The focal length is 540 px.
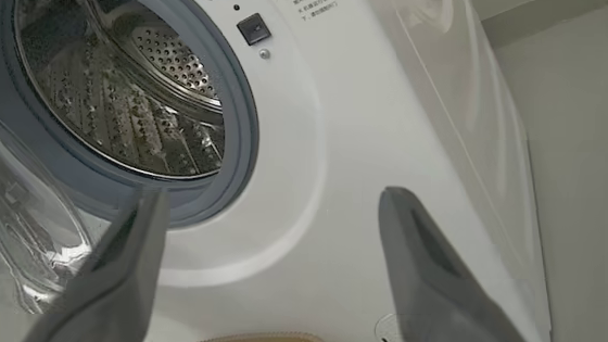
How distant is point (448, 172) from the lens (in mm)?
439

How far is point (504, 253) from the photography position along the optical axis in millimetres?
500

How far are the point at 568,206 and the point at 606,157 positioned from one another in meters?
0.097

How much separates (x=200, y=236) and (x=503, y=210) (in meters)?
0.313

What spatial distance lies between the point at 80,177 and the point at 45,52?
0.173 metres

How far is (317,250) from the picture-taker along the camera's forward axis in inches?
21.33

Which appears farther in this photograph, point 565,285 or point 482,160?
point 565,285

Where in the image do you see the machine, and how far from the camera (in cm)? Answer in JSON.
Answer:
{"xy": [321, 138], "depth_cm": 45.5}

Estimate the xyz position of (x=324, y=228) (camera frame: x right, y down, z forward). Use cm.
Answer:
(1.7, 5.2, 51.9)

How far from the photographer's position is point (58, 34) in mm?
688

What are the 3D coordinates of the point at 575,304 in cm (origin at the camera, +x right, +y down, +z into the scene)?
(29.3, 14.3, 63.2)

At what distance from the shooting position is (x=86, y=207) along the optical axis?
597 millimetres

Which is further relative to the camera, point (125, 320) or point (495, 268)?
point (495, 268)

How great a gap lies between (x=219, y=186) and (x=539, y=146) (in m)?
0.540

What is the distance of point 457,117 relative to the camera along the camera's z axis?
19.03 inches

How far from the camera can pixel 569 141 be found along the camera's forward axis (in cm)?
82.4

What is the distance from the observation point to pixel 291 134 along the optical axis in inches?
18.63

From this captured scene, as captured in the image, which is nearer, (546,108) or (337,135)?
(337,135)
